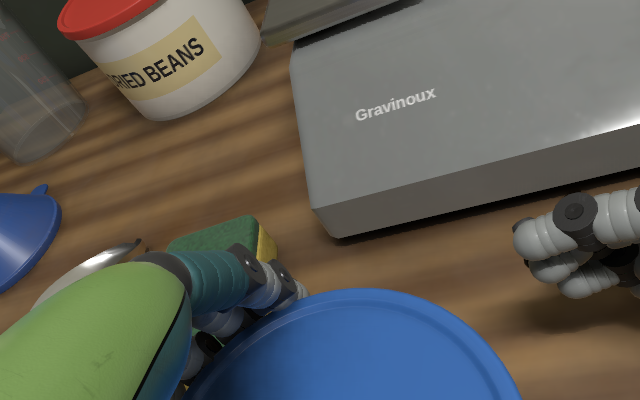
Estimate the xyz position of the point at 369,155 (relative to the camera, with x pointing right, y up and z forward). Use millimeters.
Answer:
(26, 24, 324)

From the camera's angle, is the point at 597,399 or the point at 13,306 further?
the point at 13,306

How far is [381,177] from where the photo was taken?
31.9cm

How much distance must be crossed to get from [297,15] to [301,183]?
0.118 m

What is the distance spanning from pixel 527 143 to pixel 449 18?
79 millimetres

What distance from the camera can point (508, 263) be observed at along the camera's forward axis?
0.303 meters

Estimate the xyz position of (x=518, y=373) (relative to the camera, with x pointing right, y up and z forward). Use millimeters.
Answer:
(86, -75, 265)

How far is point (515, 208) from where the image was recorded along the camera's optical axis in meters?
0.323

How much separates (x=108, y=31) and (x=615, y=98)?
0.383 meters

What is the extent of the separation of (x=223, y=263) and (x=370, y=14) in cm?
22.9

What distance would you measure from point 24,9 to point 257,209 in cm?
46.0

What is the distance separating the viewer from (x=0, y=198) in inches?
20.42

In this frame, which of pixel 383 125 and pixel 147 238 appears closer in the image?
pixel 383 125

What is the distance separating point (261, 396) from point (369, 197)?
15.1 cm

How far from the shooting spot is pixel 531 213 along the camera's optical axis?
0.316 metres

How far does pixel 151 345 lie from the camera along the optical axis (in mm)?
110

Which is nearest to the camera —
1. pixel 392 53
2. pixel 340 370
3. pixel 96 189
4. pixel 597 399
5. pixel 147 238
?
pixel 340 370

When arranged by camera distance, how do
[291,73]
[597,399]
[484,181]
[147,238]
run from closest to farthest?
[597,399] < [484,181] < [291,73] < [147,238]

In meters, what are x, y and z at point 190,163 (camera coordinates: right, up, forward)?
(-0.106, 0.030, 0.500)

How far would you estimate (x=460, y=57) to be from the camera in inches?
12.27

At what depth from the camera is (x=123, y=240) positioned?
471mm

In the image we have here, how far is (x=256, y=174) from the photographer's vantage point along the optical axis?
448 millimetres

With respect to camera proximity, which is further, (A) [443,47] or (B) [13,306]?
(B) [13,306]
